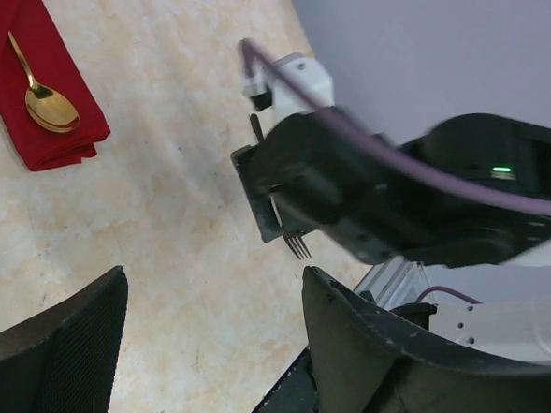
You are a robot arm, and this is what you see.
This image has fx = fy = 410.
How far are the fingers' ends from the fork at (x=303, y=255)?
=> 44.2 cm in a straight line.
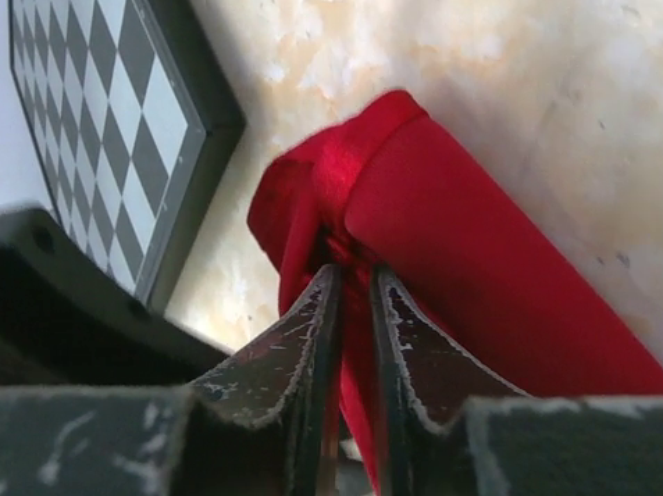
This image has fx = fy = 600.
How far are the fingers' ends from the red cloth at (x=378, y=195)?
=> 2.6 cm in a straight line.
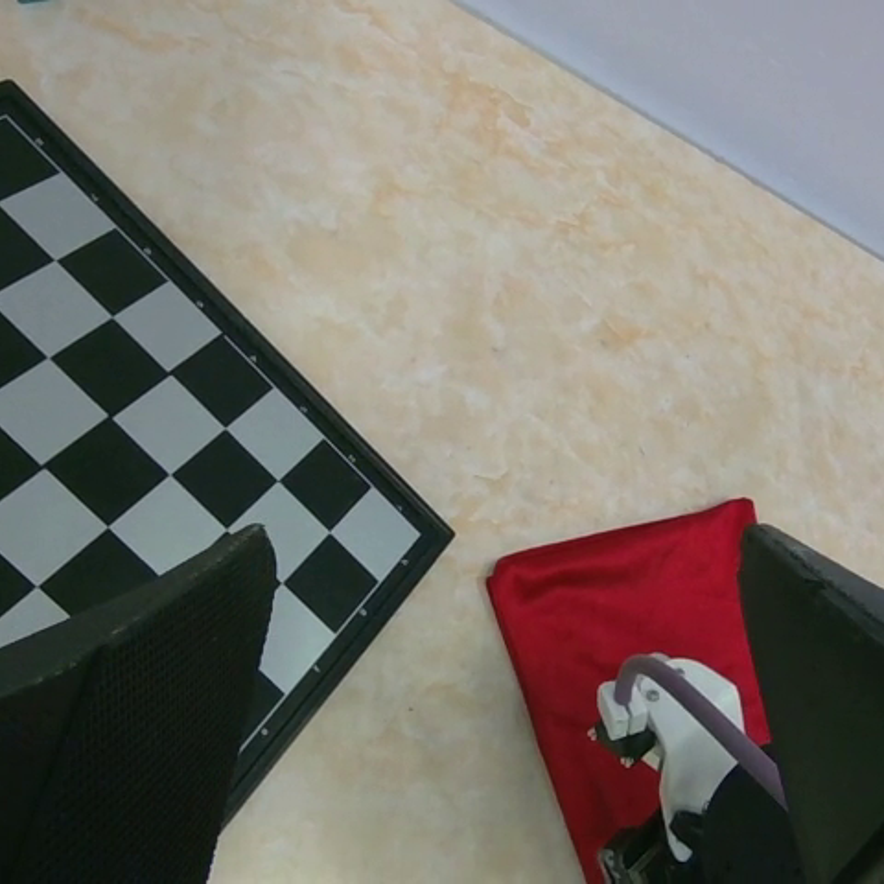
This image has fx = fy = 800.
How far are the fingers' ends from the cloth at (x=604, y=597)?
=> 36.2 cm in a straight line.
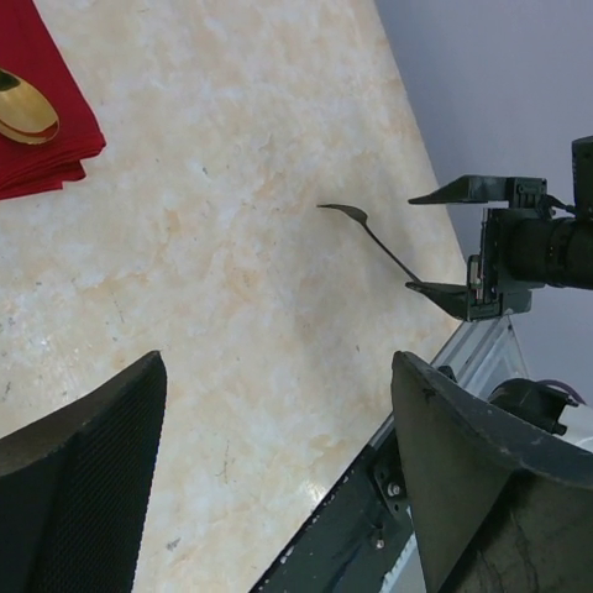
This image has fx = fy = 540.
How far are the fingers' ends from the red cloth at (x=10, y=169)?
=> 23.9 cm in a straight line.
